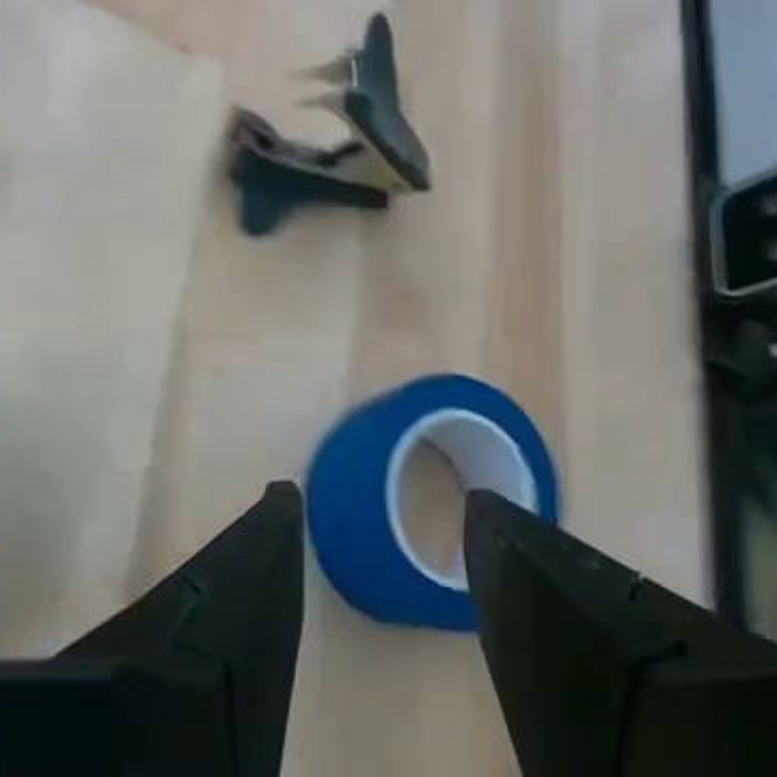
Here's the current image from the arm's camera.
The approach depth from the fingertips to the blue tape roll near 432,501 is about 10.4 centimetres.
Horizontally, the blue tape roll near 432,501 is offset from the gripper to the right.
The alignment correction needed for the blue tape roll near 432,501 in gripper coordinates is 2.5 centimetres to the right and 5.3 centimetres down.
